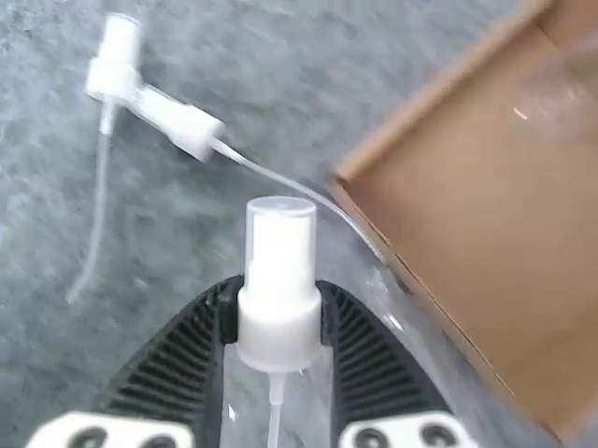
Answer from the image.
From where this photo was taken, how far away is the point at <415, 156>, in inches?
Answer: 9.5 in.
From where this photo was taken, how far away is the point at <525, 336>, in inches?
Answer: 9.5 in.
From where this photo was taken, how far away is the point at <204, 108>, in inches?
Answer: 9.1 in.
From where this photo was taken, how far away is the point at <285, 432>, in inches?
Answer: 9.2 in.
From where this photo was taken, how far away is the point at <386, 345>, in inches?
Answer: 4.0 in.
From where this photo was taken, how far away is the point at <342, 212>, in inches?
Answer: 9.2 in.
